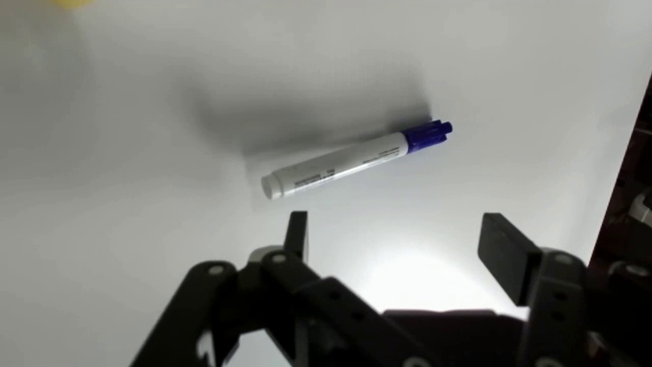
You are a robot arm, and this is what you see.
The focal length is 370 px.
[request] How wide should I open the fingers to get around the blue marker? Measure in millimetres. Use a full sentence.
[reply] From the image, the width of the blue marker is estimated at 15 mm.
